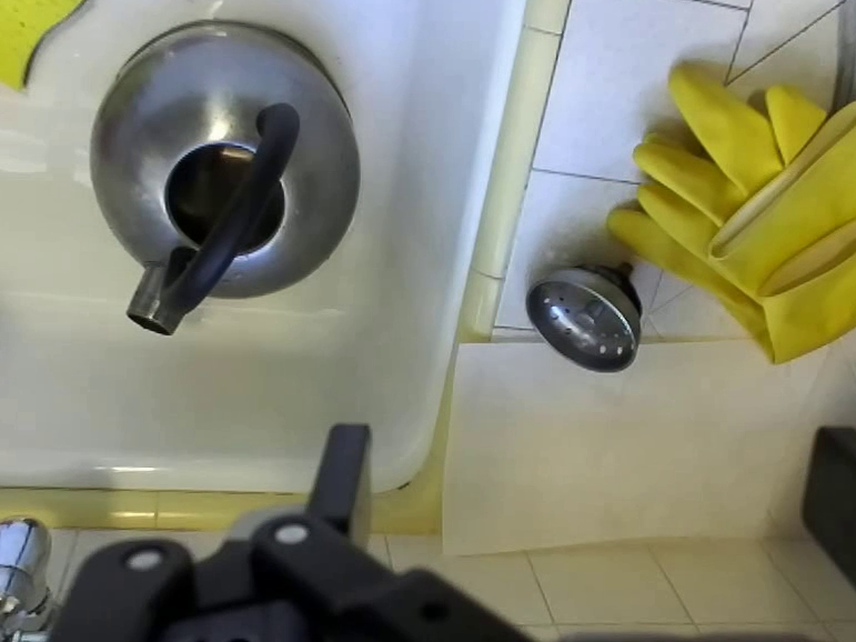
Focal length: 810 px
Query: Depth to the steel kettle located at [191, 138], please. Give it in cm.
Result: 52.1 cm
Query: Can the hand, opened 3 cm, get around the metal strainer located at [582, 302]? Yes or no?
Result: no
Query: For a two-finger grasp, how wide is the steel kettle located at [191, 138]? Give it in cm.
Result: 18.1 cm
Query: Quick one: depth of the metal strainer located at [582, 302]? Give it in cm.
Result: 51.8 cm
